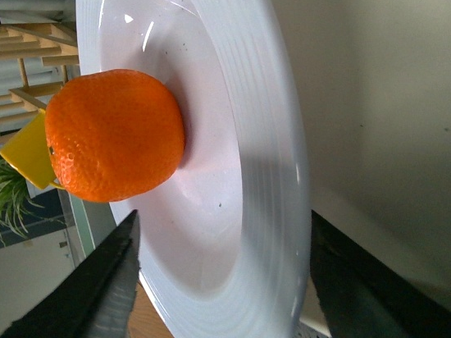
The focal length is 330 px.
1. Give the depth of the orange relative to the camera.
Options: 5.5 inches | 2.6 inches | 1.2 inches | 0.6 inches
5.5 inches
2. What's the actual width across the orange?
Options: 2.6 inches | 1.4 inches
2.6 inches
3. Estimate the camera's range to the plate.
Options: 1.4 inches | 0.7 inches | 3.0 inches
3.0 inches
